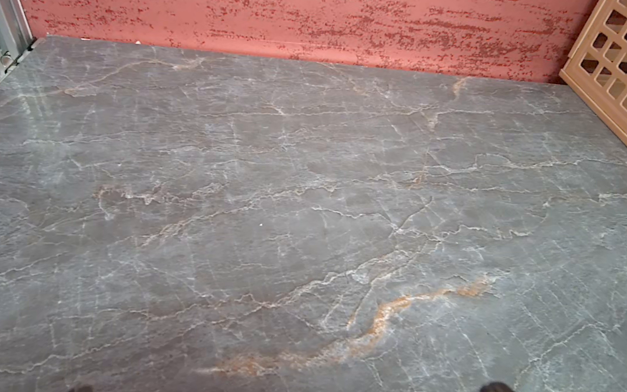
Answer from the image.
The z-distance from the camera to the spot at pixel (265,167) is 30cm.
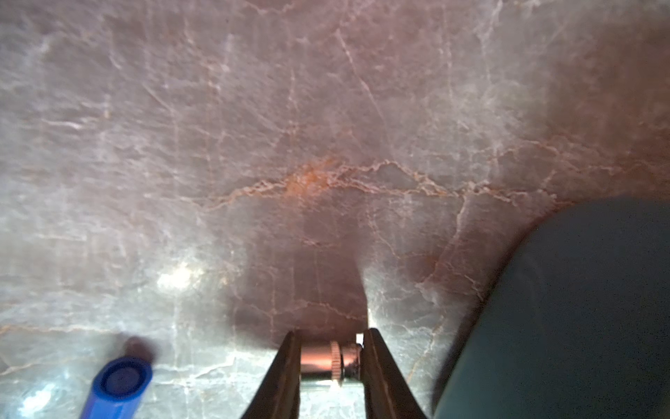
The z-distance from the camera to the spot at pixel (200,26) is 7cm.
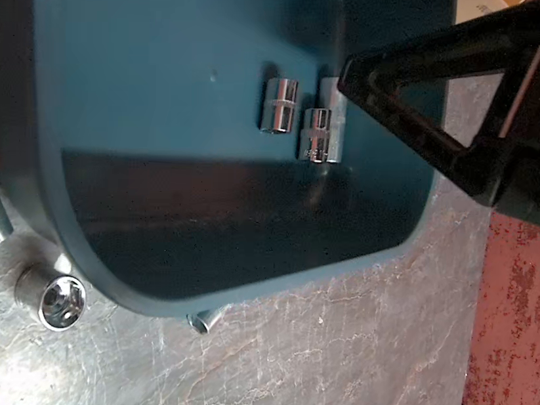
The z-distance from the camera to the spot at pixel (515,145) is 17cm.
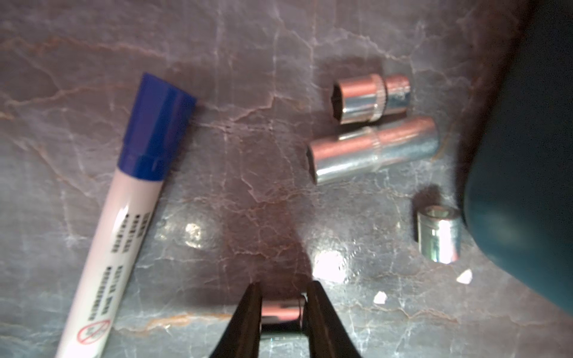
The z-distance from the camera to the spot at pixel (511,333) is 12cm.
